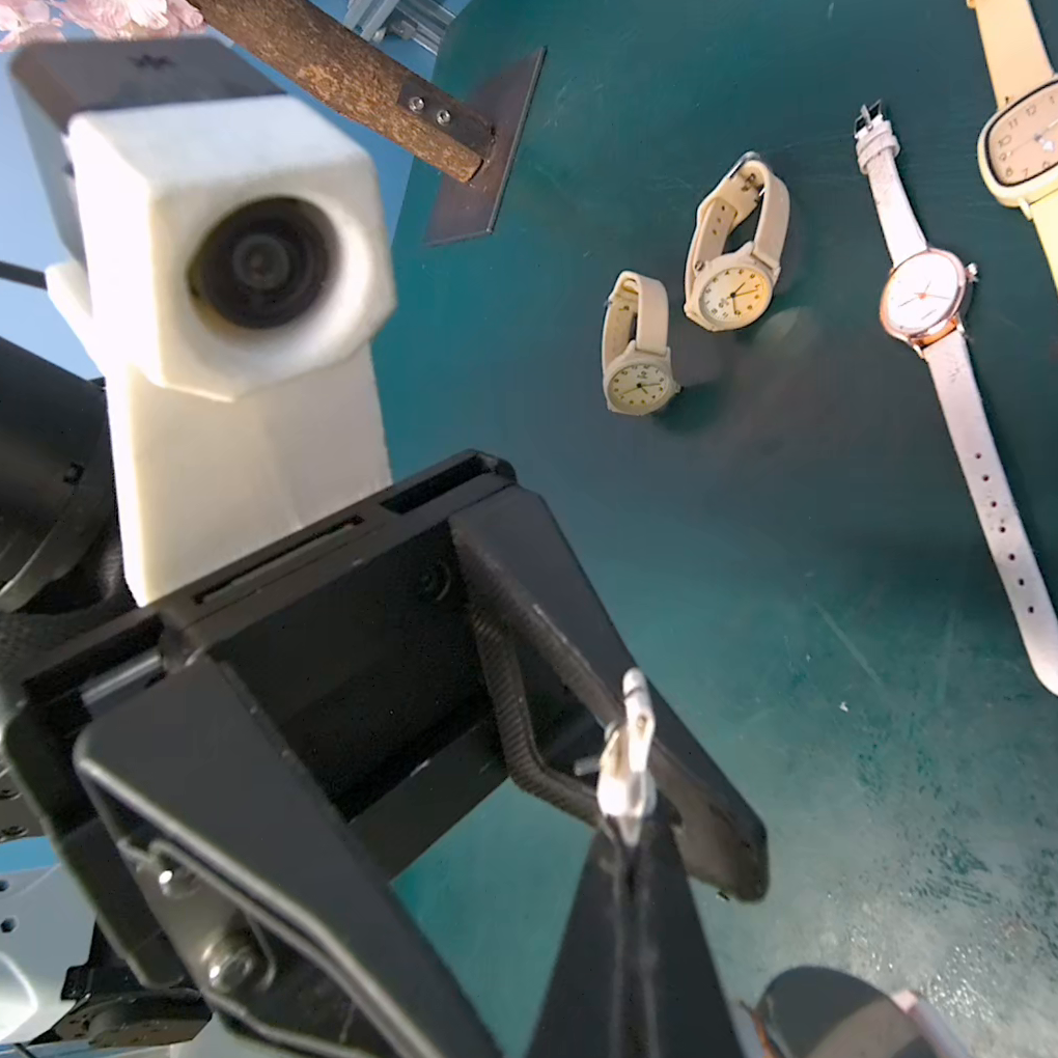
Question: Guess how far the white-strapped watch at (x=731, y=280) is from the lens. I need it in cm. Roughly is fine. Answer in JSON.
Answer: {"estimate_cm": 29}

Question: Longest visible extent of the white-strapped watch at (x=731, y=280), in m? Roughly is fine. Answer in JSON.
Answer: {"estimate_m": 0.07}

